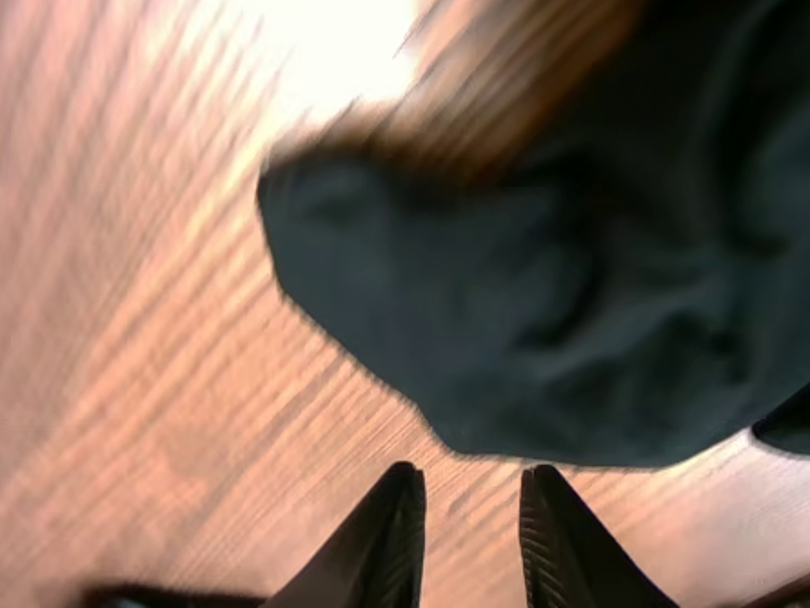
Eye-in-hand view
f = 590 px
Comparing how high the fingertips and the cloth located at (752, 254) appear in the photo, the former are lower.
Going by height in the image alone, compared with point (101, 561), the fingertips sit higher.
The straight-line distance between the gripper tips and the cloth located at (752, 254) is 0.109 m.
